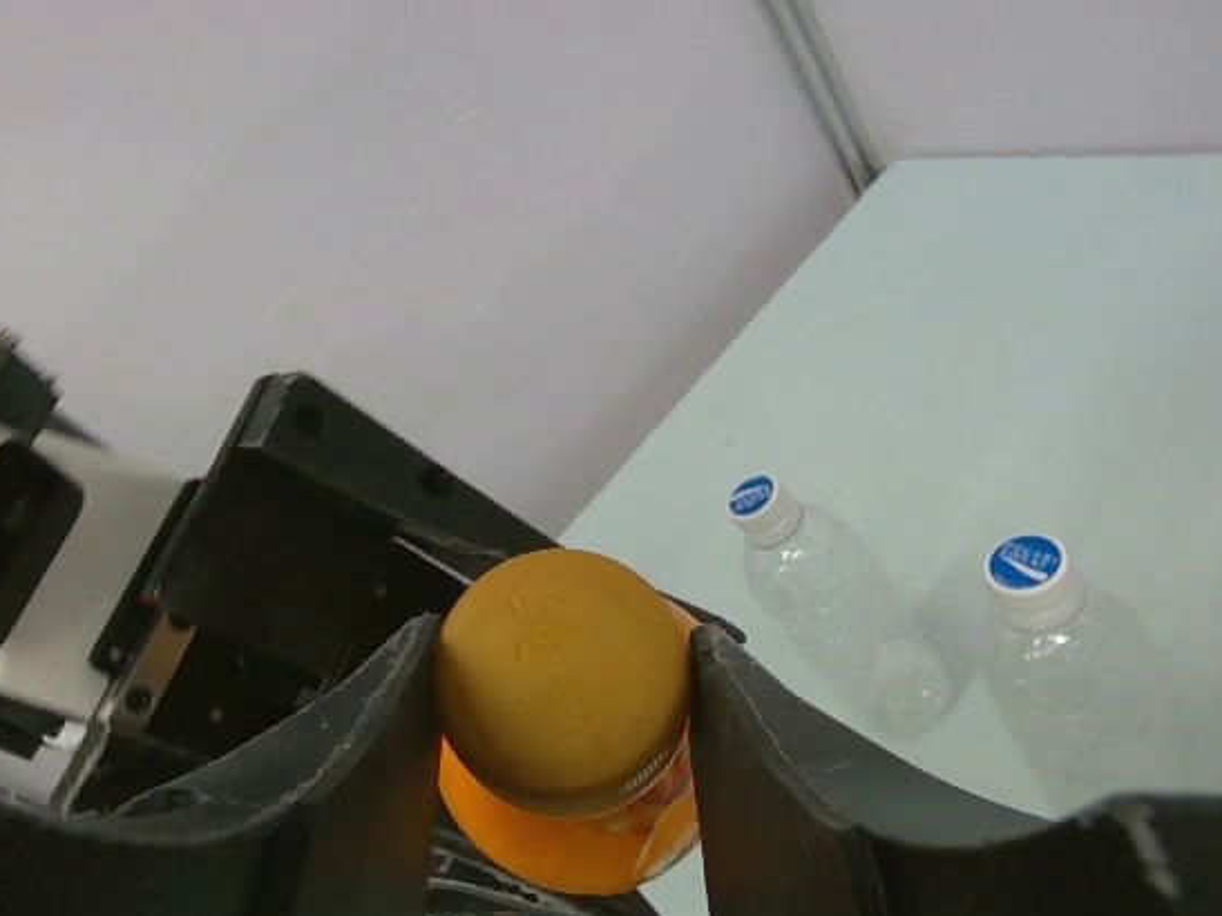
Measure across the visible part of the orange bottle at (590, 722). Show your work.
True span ≈ 3.5 cm
Opposite edges: (443, 722), (686, 722)
Span in pixels = 686 - 443 = 243 px
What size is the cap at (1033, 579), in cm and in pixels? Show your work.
True span ≈ 3.4 cm
Opposite edges: (1011, 539), (1057, 624)
Span in pixels = sqrt((1057 - 1011)^2 + (624 - 539)^2) = 97 px
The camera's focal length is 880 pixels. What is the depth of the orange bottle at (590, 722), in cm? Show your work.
Depth = focal length * true span / span in pixels = 880 * 3.5 / 243 = 12.7 cm
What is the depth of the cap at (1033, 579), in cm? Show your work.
Depth = focal length * true span / span in pixels = 880 * 3.4 / 97 = 30.8 cm
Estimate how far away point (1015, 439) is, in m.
0.612
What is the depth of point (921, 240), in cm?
80.3
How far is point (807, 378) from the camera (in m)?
0.785
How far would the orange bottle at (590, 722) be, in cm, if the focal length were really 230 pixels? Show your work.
Depth = focal length * true span / span in pixels = 230 * 3.5 / 243 = 3.3 cm
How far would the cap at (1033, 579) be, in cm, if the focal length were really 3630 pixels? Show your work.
Depth = focal length * true span / span in pixels = 3630 * 3.4 / 97 = 127.2 cm
